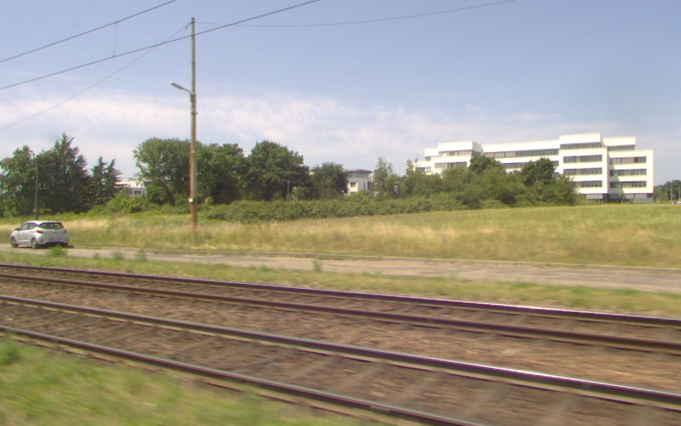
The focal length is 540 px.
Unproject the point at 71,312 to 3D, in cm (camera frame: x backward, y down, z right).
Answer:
(-1032, 175, -489)

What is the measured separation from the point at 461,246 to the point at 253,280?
8.28 metres

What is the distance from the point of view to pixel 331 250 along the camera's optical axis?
21.4 metres

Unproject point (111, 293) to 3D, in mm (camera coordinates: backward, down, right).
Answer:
(-12487, 1726, -5067)

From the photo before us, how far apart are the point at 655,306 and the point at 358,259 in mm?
12190

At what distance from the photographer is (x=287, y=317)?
885cm

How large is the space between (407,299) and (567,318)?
299 cm

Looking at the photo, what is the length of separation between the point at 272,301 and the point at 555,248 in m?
10.9

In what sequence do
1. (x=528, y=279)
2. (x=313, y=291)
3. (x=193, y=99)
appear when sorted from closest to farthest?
(x=313, y=291) → (x=528, y=279) → (x=193, y=99)

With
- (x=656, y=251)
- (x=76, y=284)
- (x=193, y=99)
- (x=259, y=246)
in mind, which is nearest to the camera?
(x=76, y=284)

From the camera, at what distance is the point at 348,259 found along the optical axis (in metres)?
20.0

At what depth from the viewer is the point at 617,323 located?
26.0 ft

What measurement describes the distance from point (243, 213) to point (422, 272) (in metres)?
36.5

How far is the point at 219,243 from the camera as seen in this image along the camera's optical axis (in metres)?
26.1

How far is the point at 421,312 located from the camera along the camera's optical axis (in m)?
9.46

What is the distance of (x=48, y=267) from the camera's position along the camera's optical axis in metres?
18.1

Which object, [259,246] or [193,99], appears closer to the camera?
[259,246]

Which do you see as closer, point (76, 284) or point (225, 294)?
point (225, 294)

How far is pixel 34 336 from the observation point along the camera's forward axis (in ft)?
27.1

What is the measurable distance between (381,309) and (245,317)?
2418 millimetres

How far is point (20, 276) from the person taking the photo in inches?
629

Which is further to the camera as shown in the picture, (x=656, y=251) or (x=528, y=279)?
(x=656, y=251)

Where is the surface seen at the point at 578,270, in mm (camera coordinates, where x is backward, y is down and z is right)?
(-14973, 1589, 6856)
